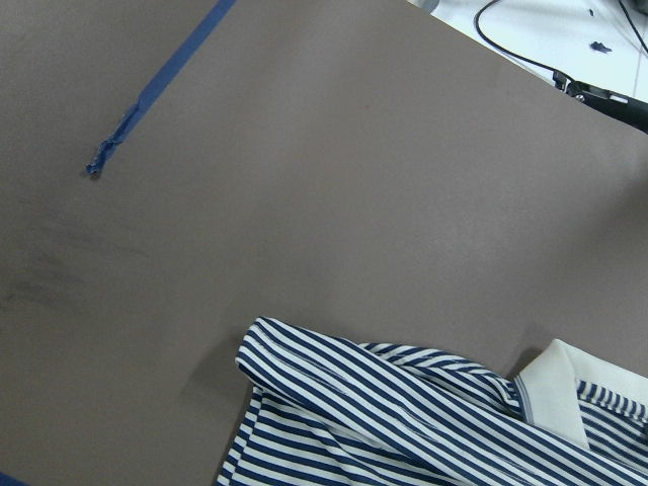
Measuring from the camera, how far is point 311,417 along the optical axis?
242 millimetres

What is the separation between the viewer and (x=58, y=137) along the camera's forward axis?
0.873 feet

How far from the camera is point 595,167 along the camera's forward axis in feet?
1.208

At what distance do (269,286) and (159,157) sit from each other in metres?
0.100

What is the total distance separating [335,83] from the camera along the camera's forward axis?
331 mm

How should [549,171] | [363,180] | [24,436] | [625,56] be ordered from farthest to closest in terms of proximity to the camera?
[625,56] → [549,171] → [363,180] → [24,436]

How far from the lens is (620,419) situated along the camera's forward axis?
0.296 meters

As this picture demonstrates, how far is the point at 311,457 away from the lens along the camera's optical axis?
241 millimetres

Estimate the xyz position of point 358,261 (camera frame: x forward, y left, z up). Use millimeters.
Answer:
(288, -21, -10)

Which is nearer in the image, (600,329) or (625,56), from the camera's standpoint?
(600,329)

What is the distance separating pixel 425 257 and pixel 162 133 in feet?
0.590

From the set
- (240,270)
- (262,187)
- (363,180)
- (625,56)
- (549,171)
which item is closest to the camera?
(240,270)

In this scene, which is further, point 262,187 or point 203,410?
point 262,187

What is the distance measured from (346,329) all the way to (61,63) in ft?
0.766

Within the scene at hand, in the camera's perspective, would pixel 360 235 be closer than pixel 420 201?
Yes

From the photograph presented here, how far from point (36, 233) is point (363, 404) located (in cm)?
19.3

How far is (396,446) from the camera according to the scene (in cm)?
24.6

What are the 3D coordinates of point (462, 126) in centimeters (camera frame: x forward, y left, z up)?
(34.8, -10.2, 8.8)

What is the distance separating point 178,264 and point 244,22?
0.182 m

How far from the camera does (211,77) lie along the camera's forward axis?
306mm

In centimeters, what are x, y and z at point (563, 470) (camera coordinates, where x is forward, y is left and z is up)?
(26.4, -13.4, -12.6)

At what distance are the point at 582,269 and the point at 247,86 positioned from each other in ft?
0.863

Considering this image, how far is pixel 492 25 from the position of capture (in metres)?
0.560
